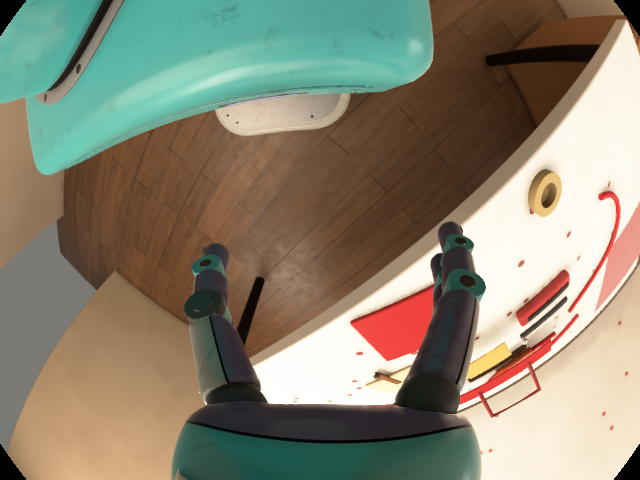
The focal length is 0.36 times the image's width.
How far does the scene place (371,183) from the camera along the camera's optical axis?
0.962 meters

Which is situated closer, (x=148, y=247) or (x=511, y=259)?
(x=511, y=259)

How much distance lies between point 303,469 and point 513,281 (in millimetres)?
460

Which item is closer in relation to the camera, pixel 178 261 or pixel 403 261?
pixel 403 261

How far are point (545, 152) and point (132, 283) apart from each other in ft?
7.477

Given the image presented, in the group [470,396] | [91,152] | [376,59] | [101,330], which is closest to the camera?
[376,59]

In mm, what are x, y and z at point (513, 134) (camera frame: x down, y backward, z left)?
(-523, -758, -959)

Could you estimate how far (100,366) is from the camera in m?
0.844

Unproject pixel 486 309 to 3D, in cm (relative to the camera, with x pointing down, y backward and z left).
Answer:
(13.4, -34.6, -32.2)

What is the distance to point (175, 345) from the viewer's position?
141.0 centimetres

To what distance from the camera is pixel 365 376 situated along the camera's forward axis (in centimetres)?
47.6

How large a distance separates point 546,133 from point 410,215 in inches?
33.81

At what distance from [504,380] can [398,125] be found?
1012mm

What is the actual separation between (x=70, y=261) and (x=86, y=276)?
0.301m

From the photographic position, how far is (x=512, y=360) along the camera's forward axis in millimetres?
487

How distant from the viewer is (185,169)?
941 mm

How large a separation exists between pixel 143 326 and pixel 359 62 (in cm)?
198.3

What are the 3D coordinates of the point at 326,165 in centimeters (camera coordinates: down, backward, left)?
(-31.4, -92.9, -2.7)

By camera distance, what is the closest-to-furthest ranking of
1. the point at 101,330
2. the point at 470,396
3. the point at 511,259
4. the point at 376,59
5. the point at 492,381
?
1. the point at 376,59
2. the point at 511,259
3. the point at 492,381
4. the point at 470,396
5. the point at 101,330

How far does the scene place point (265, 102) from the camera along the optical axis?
1.928ft

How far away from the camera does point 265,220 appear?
3.537 feet

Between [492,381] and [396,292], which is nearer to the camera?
[396,292]

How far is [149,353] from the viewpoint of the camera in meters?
1.205
